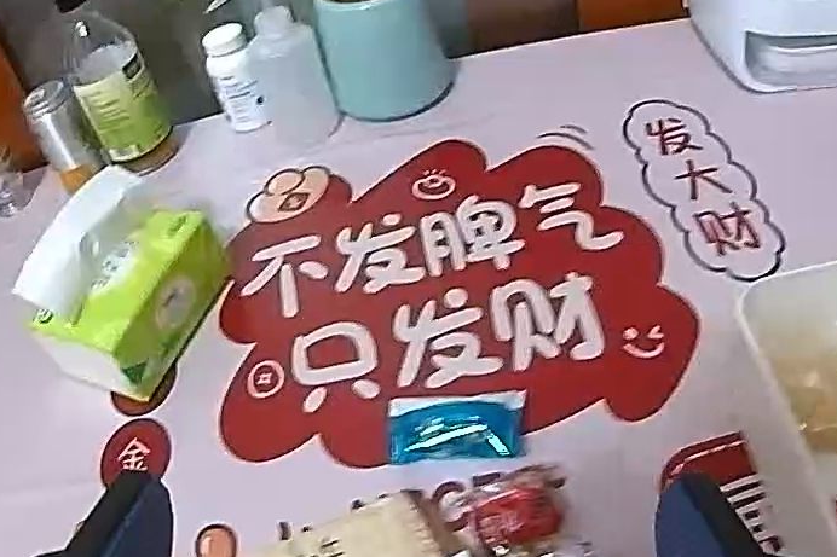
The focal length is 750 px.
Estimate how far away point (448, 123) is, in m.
0.658
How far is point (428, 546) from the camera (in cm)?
38.3
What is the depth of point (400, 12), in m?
0.604
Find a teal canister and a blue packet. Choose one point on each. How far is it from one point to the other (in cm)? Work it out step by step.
Teal canister: at (386, 59), depth ≈ 63.0 cm
Blue packet: at (426, 425), depth ≈ 43.4 cm
Gap in the image plane ≈ 28.2 cm
Depth gap = 63.0 - 43.4 = 19.6 cm
Total distance = √(gap in the image plane² + depth gap²) = √(28.2² + 19.6²) = 34.3 cm
